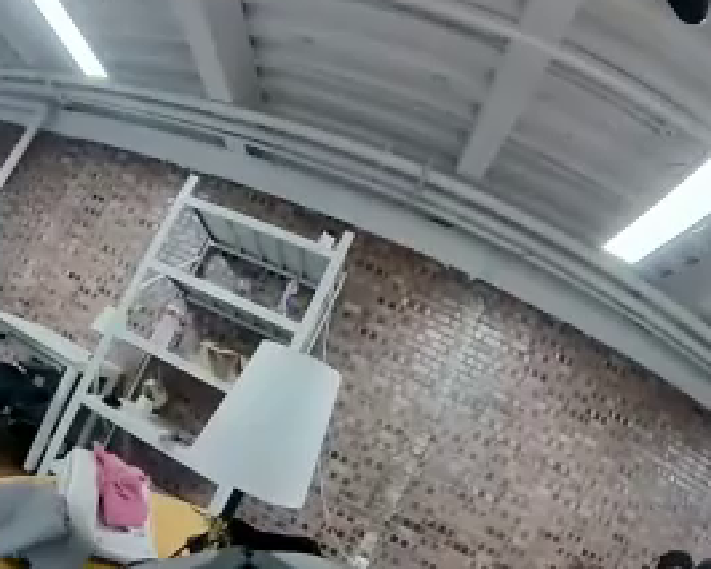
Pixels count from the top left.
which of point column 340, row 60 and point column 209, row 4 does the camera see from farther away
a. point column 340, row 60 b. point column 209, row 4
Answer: a
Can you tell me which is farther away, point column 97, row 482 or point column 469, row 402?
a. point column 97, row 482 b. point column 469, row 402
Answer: b
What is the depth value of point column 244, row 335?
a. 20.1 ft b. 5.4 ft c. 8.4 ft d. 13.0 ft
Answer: c
